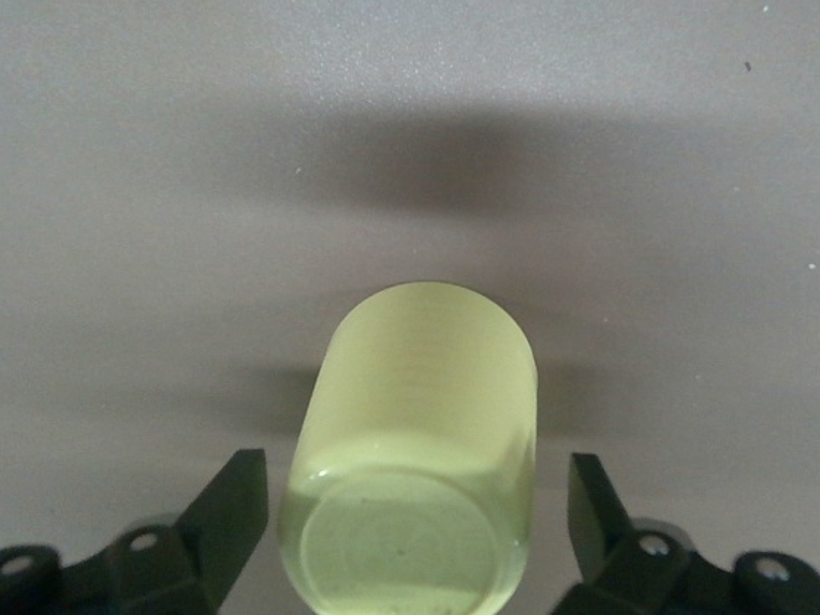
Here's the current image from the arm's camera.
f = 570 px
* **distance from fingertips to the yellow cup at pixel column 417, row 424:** 0.048 metres
